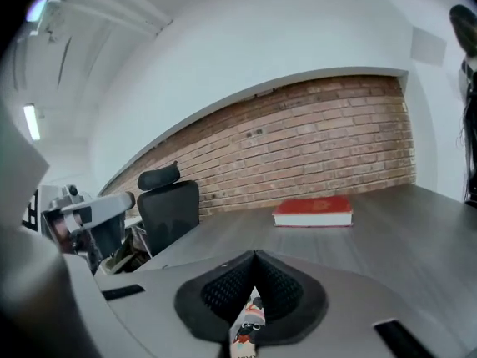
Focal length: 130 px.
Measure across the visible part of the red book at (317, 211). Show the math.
True span ≈ 28.8 cm
Edge pixels: (273, 211), (352, 211)
Span in the image = 352 − 273 = 79 px
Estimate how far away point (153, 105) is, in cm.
79.6
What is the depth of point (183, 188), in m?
0.81
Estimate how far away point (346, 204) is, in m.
0.41
